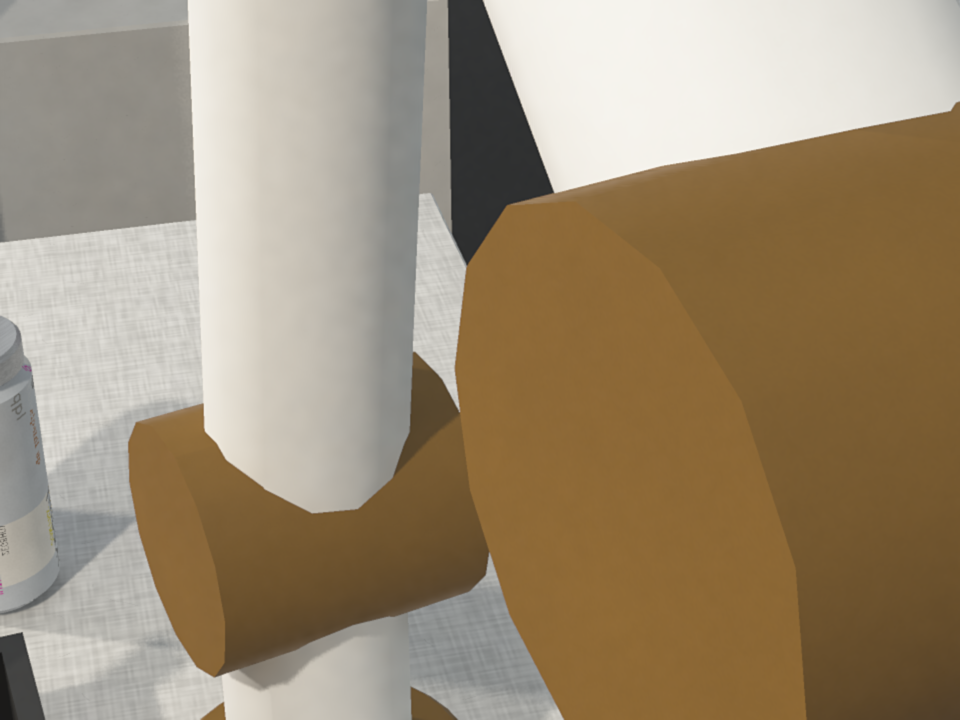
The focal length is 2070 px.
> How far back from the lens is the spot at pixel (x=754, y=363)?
The camera is 26.4 centimetres from the spot at pixel (x=754, y=363).
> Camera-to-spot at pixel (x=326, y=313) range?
It's roughly 68.1 centimetres from the lens.
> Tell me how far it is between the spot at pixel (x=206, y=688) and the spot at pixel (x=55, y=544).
Straight line: 11.6 centimetres.
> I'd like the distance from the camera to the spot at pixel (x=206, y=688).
That's 94.8 centimetres.
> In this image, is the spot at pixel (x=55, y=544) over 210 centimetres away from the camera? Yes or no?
No
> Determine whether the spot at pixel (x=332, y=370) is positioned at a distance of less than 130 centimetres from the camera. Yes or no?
Yes
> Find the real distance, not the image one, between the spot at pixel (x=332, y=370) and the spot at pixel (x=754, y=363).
It comes to 44.1 centimetres.
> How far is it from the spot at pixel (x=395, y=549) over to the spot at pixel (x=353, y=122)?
Best guess: 18.1 centimetres.
